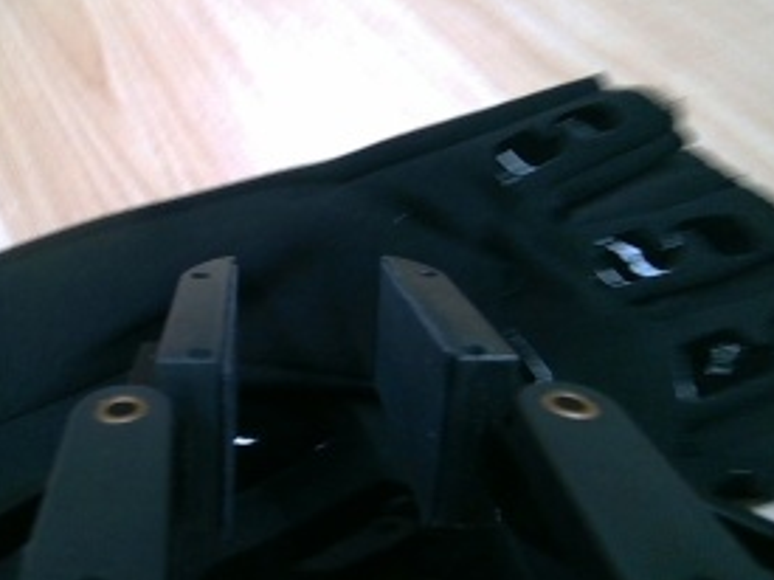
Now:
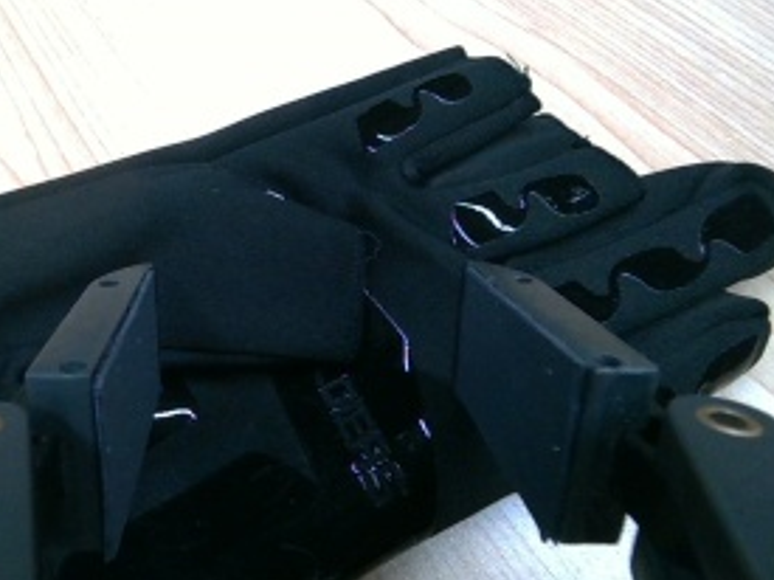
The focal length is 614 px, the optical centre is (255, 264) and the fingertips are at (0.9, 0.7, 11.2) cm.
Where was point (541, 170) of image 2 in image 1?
[689, 209]
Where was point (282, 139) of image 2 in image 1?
[420, 164]
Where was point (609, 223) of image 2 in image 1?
[767, 269]
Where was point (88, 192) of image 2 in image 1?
[226, 210]
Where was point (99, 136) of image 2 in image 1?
[229, 153]
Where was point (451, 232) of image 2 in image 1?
[593, 271]
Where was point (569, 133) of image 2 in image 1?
[713, 172]
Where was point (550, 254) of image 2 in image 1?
[698, 299]
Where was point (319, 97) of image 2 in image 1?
[457, 122]
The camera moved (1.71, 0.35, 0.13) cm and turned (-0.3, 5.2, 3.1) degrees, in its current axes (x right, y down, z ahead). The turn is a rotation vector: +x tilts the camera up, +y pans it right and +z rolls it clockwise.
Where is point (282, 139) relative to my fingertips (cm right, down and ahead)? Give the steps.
Same point in image 1: (420, 164)
Lens distortion: small
With the camera's turn undone = (420, 164) rotated by (0.3, -5.2, -3.1) degrees = (356, 156)
Shift in x = 356 - 282 = 74 px
Pixels from centre = 356 - 255 = 101 px
Depth = (focal length · move right - pixels from centre · move ahead) / shift = (614 · 1.71 - 101 · 0.13) / 74 = (1049.94 - 13.13) / 74 = 1036.81 / 74 = 14.0 cm
Right of the camera = (x - centre x) · depth / focal length = (282 - 255) · 14.0 / 614 = 0.6 cm
Down from the camera = (y - centre y) · depth / focal length = (139 - 264) · 14.0 / 614 = -2.9 cm
From the fingertips = (right, down, depth) - fingertips = (0.6, -2.9, 14.0) - (0.9, 0.7, 11.2) = (-0.3, -3.6, 2.8) cm
Between the fingers? no
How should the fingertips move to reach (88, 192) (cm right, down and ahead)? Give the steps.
Same point in image 1: (226, 210)
Lens distortion: small
With the camera's turn undone = (226, 210) rotated by (0.3, -5.2, -3.1) degrees = (167, 209)
Shift in x = 167 - 88 = 79 px
Pixels from centre = 167 - 255 = -88 px
Depth = (focal length · move right - pixels from centre · move ahead) / shift = (614 · 1.71 - (-88) · 0.13) / 79 = (1049.94 - (-11.44)) / 79 = 1061.38 / 79 = 13.4 cm
Right of the camera = (x - centre x) · depth / focal length = (88 - 255) · 13.4 / 614 = -3.6 cm
Down from the camera = (y - centre y) · depth / focal length = (192 - 264) · 13.4 / 614 = -1.6 cm
From the fingertips = (right, down, depth) - fingertips = (-3.6, -1.6, 13.4) - (0.9, 0.7, 11.2) = (-4.5, -2.3, 2.2) cm
Between the fingers? no
